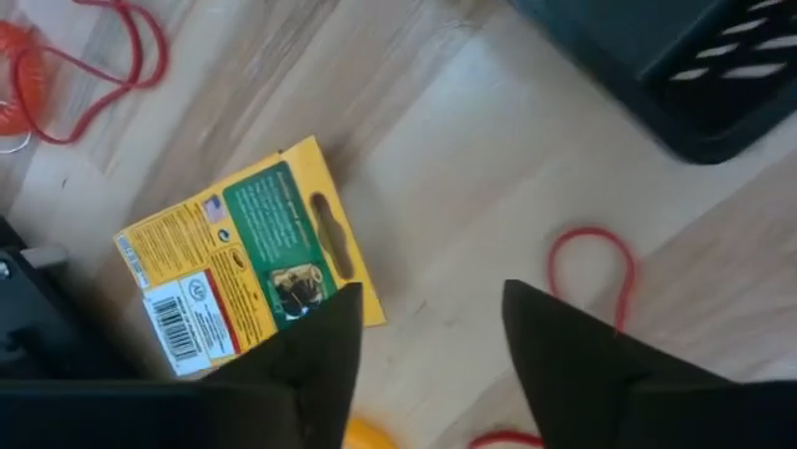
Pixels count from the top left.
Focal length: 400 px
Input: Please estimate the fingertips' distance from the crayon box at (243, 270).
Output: 9.0 cm
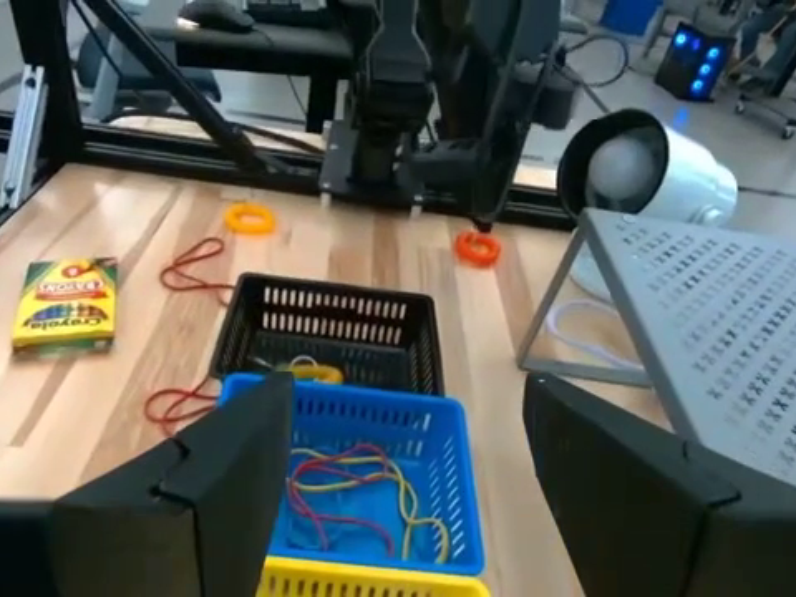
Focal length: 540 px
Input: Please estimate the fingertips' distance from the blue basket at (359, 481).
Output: 26.1 cm
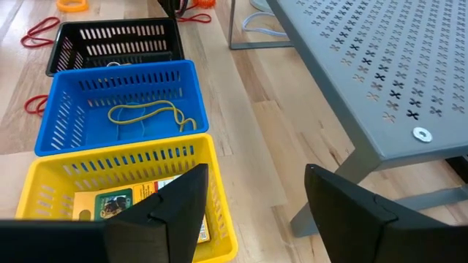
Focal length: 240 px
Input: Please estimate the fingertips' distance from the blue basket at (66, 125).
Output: 23.4 cm
